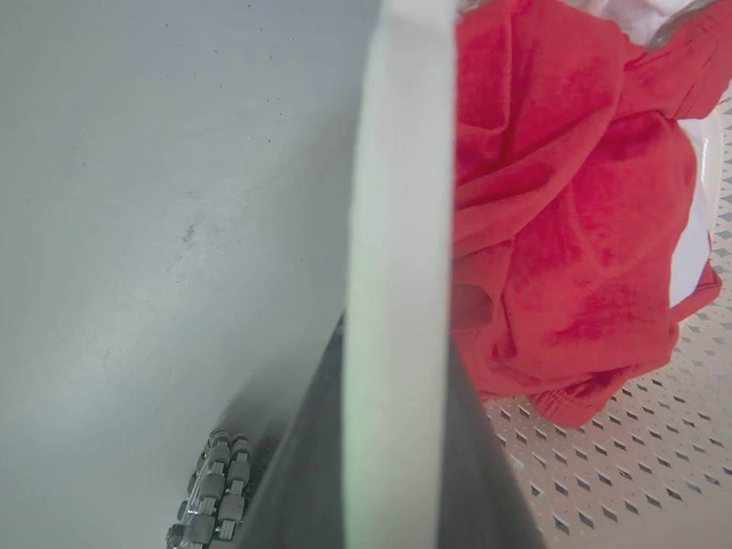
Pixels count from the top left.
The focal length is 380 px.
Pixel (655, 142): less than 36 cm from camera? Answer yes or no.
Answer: yes
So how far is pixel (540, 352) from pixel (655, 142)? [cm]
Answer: I'd say 11.6 cm.
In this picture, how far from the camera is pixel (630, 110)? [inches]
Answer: Its depth is about 6.9 in.
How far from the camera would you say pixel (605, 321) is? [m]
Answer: It's 0.174 m away.
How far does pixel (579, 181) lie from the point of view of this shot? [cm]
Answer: Roughly 16.6 cm.
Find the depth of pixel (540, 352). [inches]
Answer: It's roughly 7.1 in from the lens.
